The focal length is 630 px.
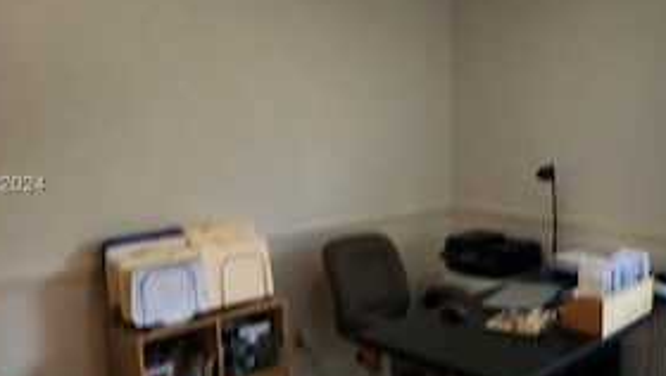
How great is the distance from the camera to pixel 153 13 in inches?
112

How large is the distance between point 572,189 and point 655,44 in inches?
34.7

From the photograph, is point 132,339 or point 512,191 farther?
point 512,191

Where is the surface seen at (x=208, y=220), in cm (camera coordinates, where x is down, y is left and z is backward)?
(14, 51, -305)

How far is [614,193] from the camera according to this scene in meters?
3.02

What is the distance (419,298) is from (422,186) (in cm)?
70

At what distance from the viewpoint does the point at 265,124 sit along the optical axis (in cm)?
317

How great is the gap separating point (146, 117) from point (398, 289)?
142cm

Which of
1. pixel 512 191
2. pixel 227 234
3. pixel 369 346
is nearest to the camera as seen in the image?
pixel 369 346

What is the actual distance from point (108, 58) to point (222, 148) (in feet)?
1.88

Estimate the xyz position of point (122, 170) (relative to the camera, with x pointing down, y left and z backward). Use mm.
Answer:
(-73, 790, -2830)

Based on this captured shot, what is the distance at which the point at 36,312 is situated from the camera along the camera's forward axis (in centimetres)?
272

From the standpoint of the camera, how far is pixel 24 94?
263 cm

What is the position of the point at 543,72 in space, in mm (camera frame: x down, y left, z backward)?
(-642, -1159, -3291)

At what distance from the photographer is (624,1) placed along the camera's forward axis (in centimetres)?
288

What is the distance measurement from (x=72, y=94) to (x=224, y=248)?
80 cm

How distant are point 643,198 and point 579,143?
462 millimetres

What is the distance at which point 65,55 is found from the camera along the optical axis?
2.69m

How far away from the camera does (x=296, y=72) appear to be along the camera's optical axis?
3.23 metres

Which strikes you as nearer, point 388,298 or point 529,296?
point 529,296

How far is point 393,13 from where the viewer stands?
3.54 meters

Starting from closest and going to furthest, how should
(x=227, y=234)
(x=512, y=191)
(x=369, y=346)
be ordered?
(x=369, y=346) < (x=227, y=234) < (x=512, y=191)

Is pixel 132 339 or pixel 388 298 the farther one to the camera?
pixel 388 298
